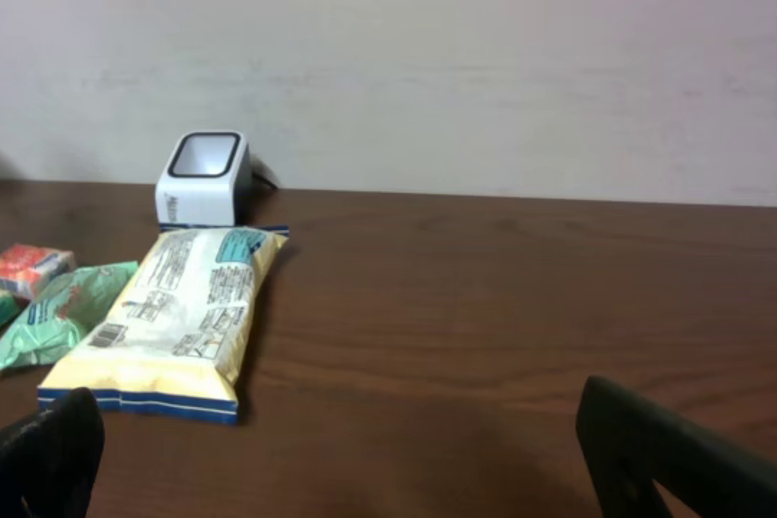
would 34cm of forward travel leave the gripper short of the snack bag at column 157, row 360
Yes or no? no
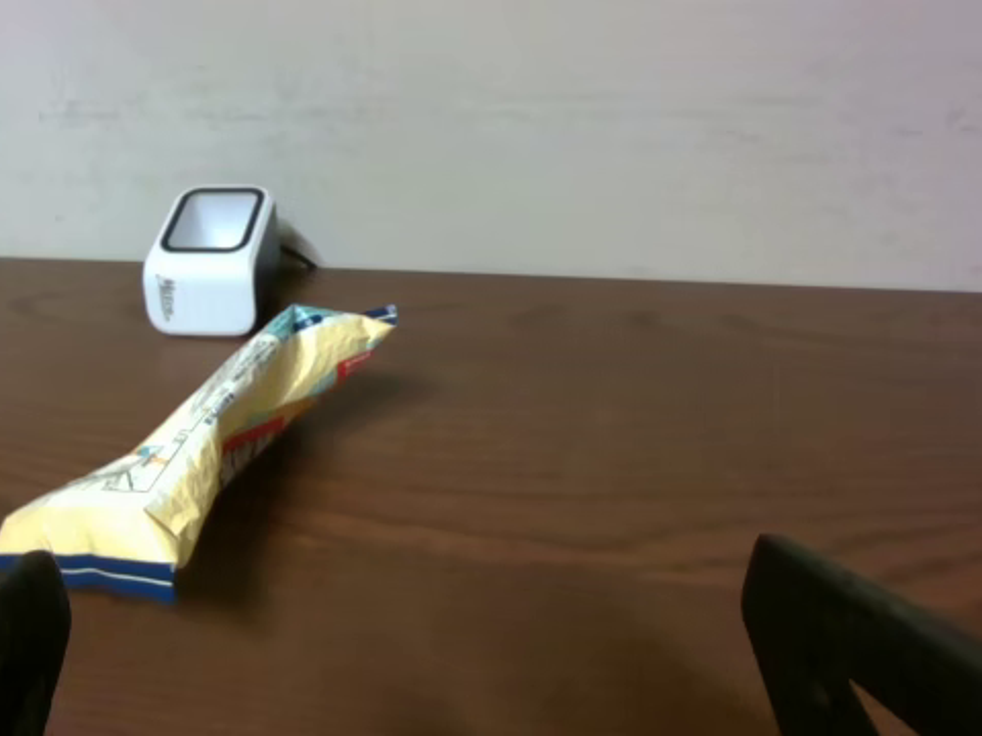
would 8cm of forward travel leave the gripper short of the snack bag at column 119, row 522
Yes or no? yes
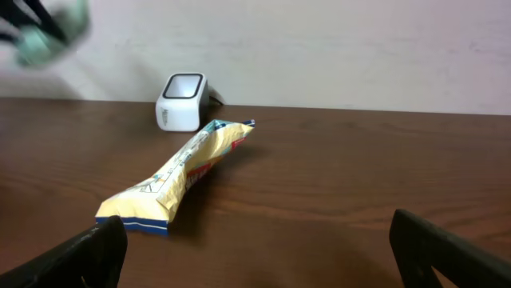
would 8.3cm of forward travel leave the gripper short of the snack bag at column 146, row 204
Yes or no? yes
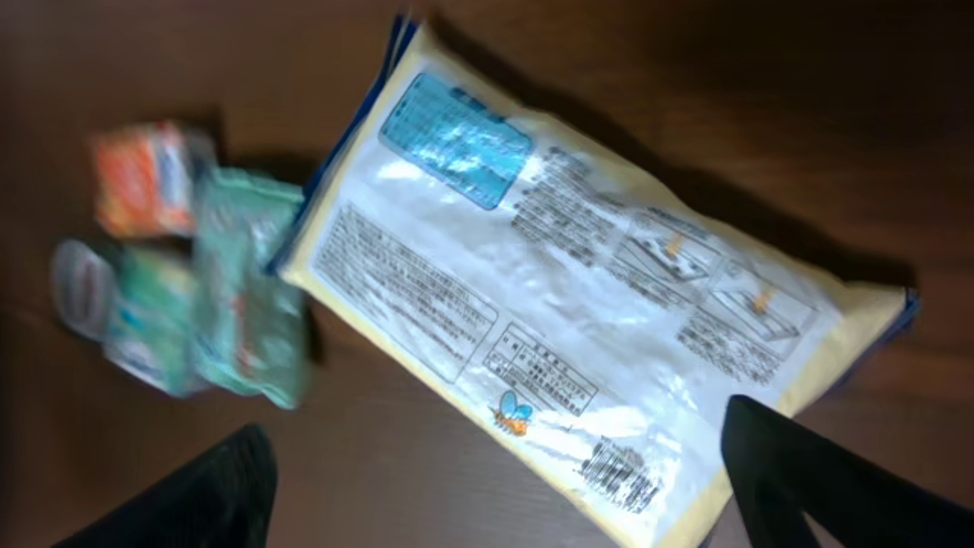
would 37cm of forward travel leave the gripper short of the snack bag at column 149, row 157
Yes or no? no
